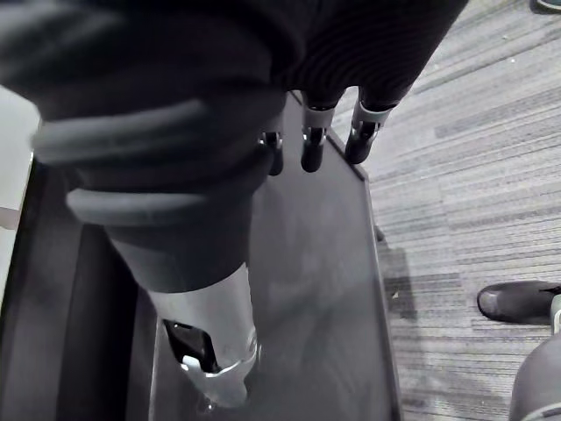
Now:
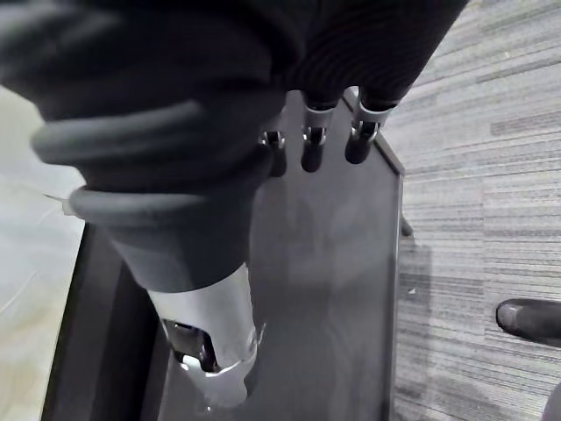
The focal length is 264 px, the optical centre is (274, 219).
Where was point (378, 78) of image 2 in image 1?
on the gripper
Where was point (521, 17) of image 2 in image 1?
hidden
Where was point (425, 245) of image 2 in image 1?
[398, 247]
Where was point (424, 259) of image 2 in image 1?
[401, 261]
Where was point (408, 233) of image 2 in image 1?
[381, 238]
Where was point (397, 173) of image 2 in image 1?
[362, 179]
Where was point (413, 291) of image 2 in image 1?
[396, 295]
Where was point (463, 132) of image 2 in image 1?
[411, 139]
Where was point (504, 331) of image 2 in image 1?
[489, 319]
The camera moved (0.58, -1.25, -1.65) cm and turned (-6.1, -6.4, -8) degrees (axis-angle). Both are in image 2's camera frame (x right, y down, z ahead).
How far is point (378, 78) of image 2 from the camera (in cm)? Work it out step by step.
Same point in image 1: it moves with the camera, so can't triangulate
Depth ≈ 7.4 cm
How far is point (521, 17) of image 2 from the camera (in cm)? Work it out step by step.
Same point in image 1: hidden, so can't triangulate
Depth ≈ 61.3 cm
